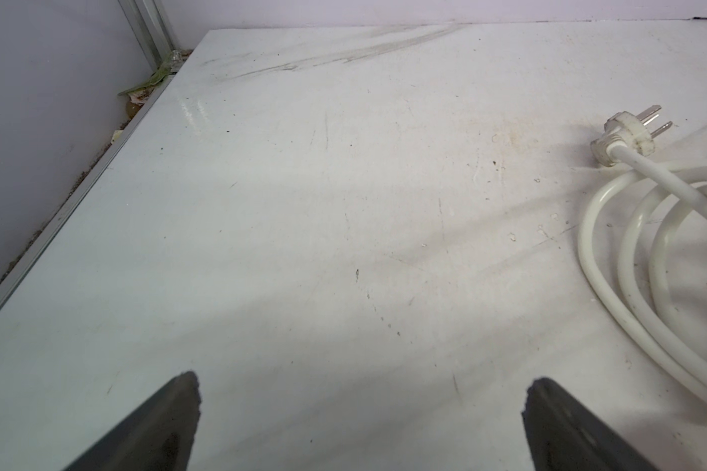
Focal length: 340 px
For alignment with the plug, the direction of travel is right.
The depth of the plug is 21.9 centimetres.
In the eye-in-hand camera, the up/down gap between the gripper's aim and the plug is 3.2 centimetres up.
